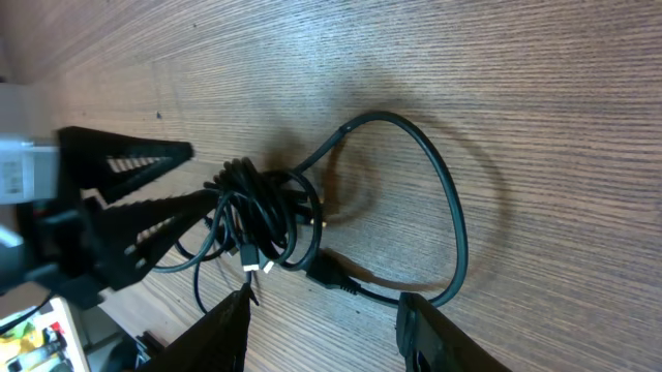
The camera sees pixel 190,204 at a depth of 8.7 inches.
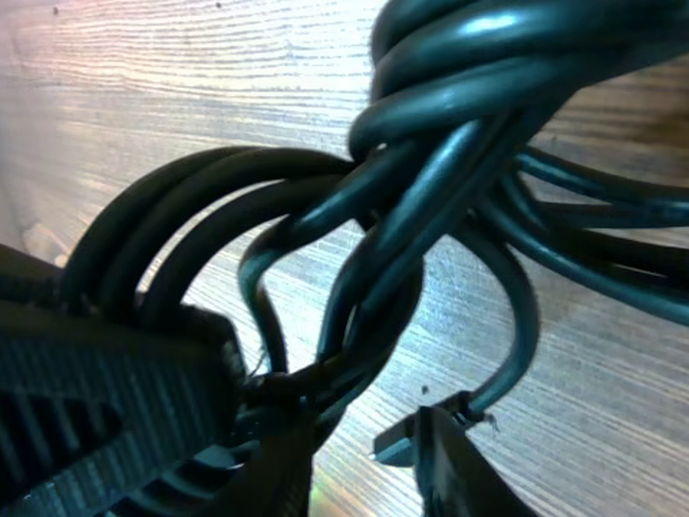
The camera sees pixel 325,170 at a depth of 3.2 inches.
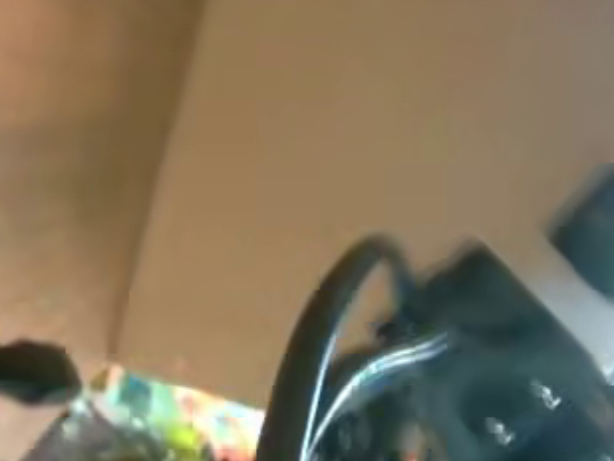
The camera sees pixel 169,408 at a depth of 101.0 inches.
